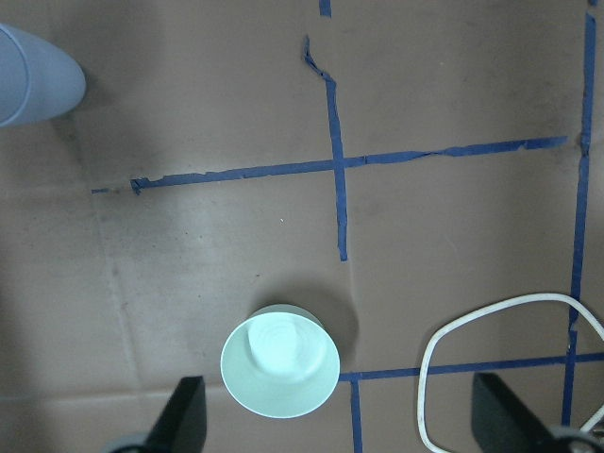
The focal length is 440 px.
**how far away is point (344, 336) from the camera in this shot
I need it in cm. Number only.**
47.4

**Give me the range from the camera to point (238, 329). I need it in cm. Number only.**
44.1

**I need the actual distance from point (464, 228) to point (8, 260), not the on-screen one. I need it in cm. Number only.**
47.7

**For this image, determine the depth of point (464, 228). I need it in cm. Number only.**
43.9

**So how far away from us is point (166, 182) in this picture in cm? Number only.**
43.5

